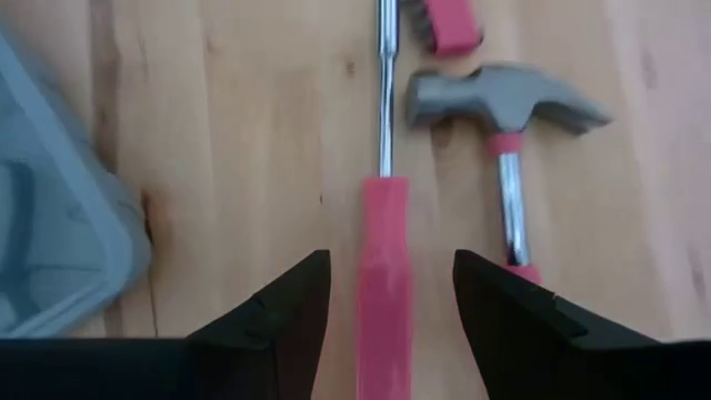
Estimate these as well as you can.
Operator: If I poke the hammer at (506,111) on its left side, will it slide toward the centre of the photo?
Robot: No
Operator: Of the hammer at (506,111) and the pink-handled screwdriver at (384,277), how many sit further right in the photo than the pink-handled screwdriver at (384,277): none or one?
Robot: One
